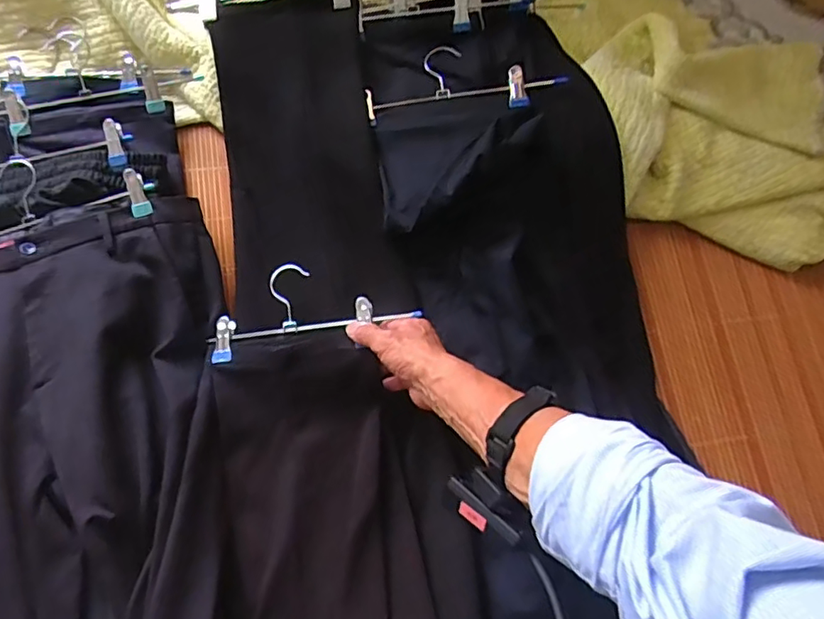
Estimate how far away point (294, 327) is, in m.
0.618
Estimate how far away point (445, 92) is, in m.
0.676
